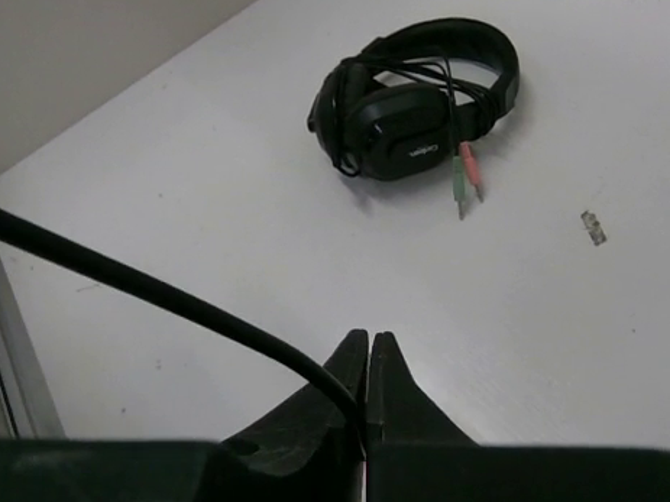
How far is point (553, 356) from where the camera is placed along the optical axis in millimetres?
338

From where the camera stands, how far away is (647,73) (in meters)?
0.448

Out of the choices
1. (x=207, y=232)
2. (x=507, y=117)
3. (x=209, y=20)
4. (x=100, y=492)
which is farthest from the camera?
(x=209, y=20)

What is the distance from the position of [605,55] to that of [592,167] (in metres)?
0.131

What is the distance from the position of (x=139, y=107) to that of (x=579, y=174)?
494mm

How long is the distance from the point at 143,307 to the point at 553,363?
1.078ft

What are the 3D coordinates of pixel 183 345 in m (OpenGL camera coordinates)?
(-0.116, -0.073, -0.447)

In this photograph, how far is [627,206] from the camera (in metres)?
0.382

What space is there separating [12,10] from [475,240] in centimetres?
53.2

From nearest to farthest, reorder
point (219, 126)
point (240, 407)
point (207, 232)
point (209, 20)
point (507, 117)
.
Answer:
point (240, 407) → point (507, 117) → point (207, 232) → point (219, 126) → point (209, 20)

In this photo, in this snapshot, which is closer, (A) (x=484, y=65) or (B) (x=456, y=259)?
(B) (x=456, y=259)

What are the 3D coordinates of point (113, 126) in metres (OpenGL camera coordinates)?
(-0.248, 0.140, -0.672)

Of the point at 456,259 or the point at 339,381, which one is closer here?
the point at 339,381

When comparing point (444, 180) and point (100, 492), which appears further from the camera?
point (444, 180)

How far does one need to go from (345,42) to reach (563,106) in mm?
262

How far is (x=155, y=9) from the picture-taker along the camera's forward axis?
27.03 inches

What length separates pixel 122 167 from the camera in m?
0.617

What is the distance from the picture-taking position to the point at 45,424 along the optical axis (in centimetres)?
44.9

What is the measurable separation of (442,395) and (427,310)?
6.4 centimetres

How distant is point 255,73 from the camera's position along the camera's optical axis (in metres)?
0.641

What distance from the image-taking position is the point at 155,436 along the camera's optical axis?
40.8cm

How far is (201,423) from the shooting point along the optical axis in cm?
40.0

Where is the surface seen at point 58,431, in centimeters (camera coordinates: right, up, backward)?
(-20.6, -13.6, -44.0)
